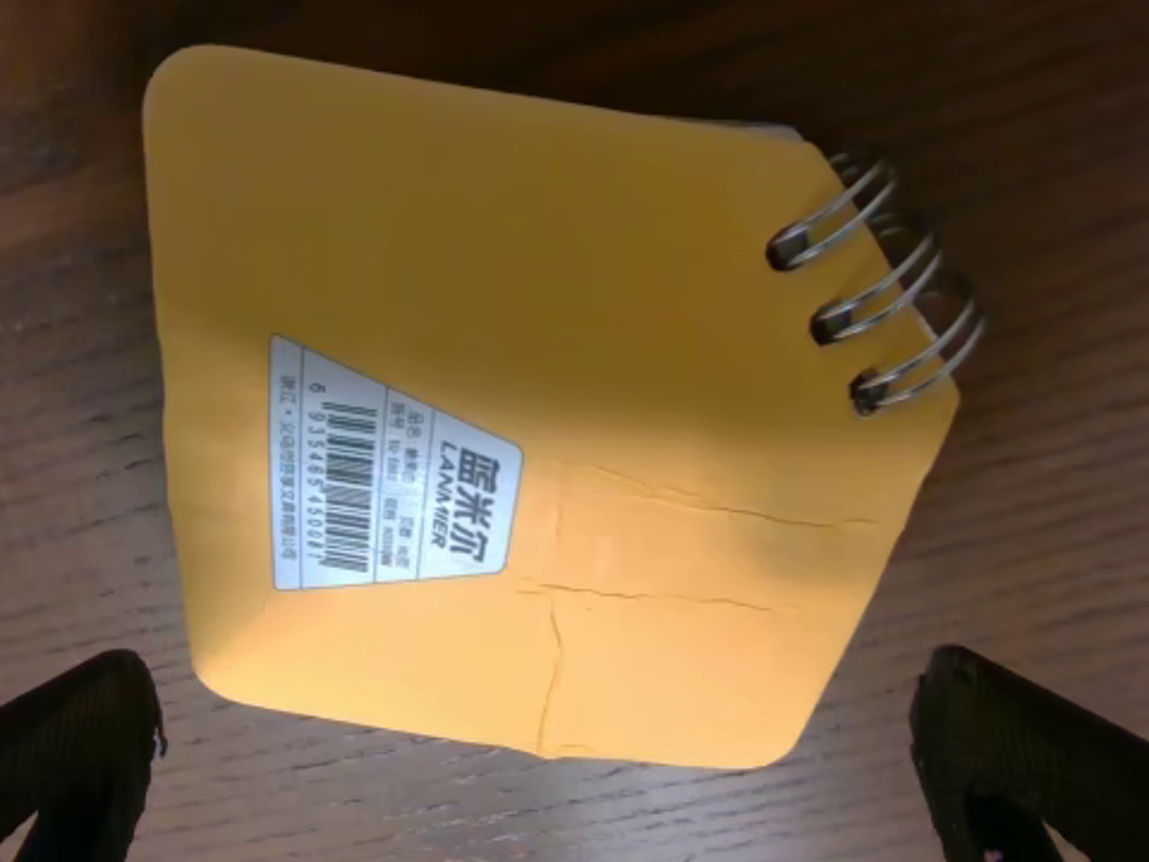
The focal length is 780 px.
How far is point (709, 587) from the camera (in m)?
0.087
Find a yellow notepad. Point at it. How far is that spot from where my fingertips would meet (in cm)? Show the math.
Where the fingertips would meet: at (527, 713), depth ≈ 9.5 cm
Yellow notepad: at (544, 492), depth ≈ 8.2 cm
Forward = object depth − fingertip depth = 8.2 − 9.5 = -1.3 cm
Right of the fingertips ≈ 0.2 cm
Down from the fingertips ≈ -2.8 cm
Distance = √(forward² + right² + down²) = √((-1.3)² + 0.2² + (-2.8)²) = 3.1 cm
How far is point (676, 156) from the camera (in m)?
0.069
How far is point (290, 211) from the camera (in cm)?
7.1
